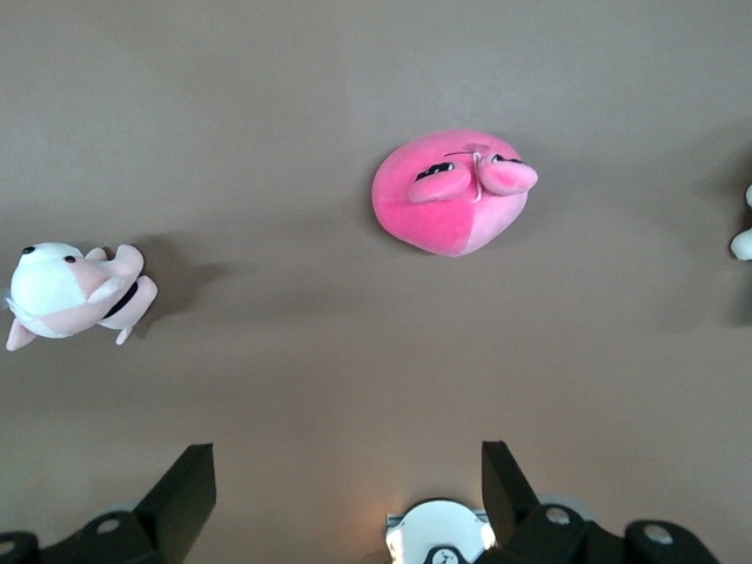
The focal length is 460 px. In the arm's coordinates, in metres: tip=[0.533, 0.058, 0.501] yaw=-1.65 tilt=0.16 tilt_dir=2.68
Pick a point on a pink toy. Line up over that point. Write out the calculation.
Pink toy: at (451, 194)
Spot straight below the gripper: (389, 232)
Gap right in the picture ≈ 0.067 m
Gap up in the picture ≈ 0.068 m
Picture right, in the arm's axes = (cos(yaw), sin(yaw)) = (cos(-1.65), sin(-1.65)) = (-0.079, -0.997)
Picture up, in the arm's axes = (-sin(yaw), cos(yaw)) = (0.997, -0.079)
Move = gap right * picture right + gap up * picture up = 0.067 * (-0.079, -0.997) + 0.068 * (0.997, -0.079) = (0.063, -0.072) m
New position = tip + move = (0.533, 0.058) + (0.063, -0.072) = (0.596, -0.014) m
Length of the move = sqrt(0.063^2 + (-0.072)^2) = 0.096 m
Already lined up (within 0.02 m)? 0.096 >= 0.02, so no
